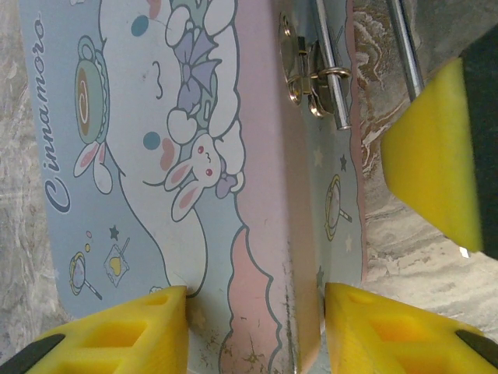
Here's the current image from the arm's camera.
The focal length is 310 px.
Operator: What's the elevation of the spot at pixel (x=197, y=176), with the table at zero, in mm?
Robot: Roughly 74mm
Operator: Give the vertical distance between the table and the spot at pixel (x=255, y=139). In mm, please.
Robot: Roughly 73mm
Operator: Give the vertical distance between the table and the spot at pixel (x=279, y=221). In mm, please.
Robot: Roughly 73mm
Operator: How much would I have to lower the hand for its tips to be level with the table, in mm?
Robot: Roughly 61mm
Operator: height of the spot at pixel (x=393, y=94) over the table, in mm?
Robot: Roughly 0mm
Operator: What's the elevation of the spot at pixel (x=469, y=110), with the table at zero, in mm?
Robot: Roughly 69mm
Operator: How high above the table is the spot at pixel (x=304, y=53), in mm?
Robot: Roughly 57mm
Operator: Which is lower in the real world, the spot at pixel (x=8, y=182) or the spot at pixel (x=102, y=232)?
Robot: The spot at pixel (x=8, y=182)
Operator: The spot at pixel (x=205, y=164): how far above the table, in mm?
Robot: Roughly 74mm
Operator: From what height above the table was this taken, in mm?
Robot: Roughly 133mm
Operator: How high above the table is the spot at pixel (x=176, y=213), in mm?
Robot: Roughly 74mm
